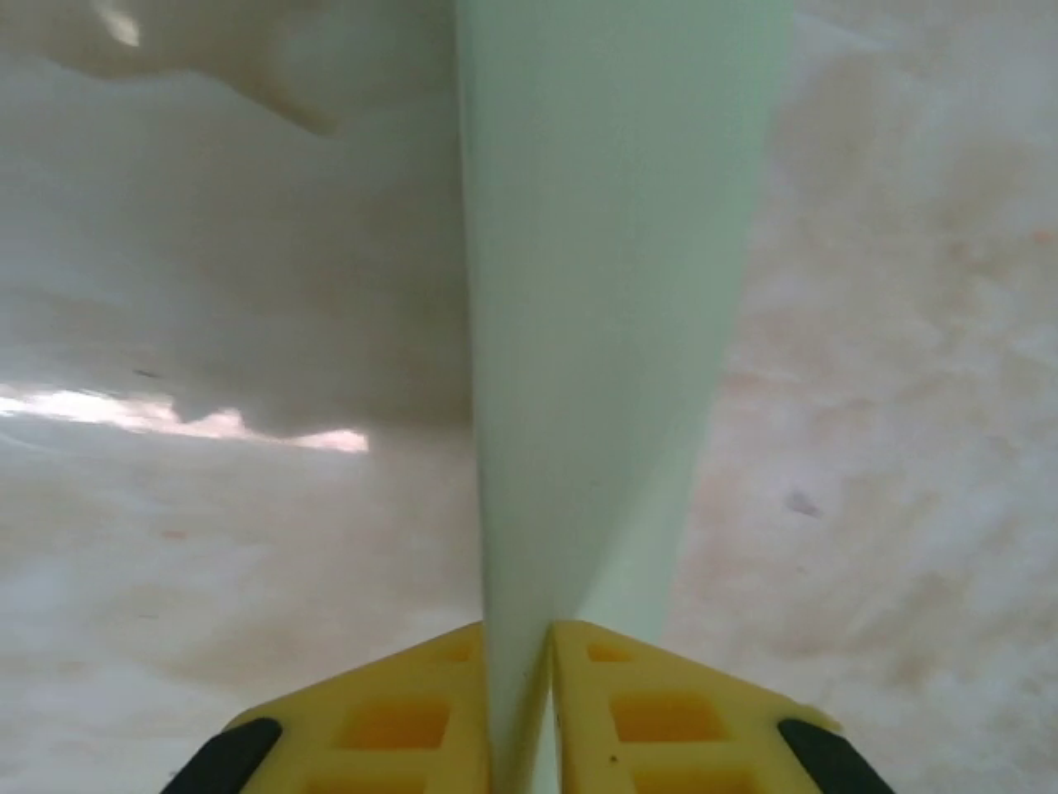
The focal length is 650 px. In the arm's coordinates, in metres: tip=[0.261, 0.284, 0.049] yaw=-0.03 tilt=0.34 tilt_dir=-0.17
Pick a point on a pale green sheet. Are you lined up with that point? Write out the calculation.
Pale green sheet: pixel (615, 114)
Spot straight below the gripper: (463, 491)
Gap right in the picture ≈ 0.028 m
Gap up in the picture ≈ 0.067 m
Picture right, in the arm's axes = (cos(yaw), sin(yaw)) = (cos(-0.03), sin(-0.03)) = (1.000, -0.030)
Picture up, in the arm's axes = (-sin(yaw), cos(yaw)) = (0.030, 1.000)
Move = gap right × picture right + gap up × picture up = 0.028 × (1.000, -0.030) + 0.067 × (0.030, 1.000) = (0.030, 0.066) m
New position = tip + move = (0.261, 0.284) + (0.030, 0.066) = (0.291, 0.350) m
Length of the move = √(0.030² + 0.066²) = 0.072 m
Lined up (within 0.02 m)? 0.072 ≥ 0.02, so no
